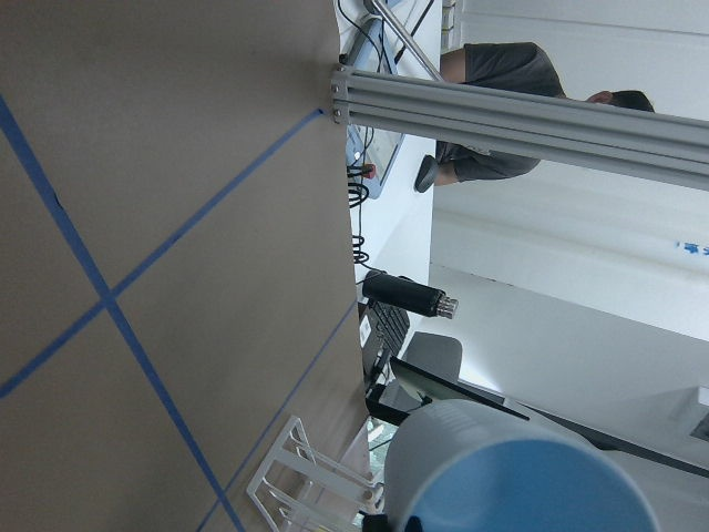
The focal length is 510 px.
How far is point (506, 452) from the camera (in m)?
0.227
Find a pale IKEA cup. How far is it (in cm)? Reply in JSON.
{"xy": [530, 476], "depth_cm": 22.7}
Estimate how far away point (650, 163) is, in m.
0.523
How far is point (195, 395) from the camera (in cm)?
56.5
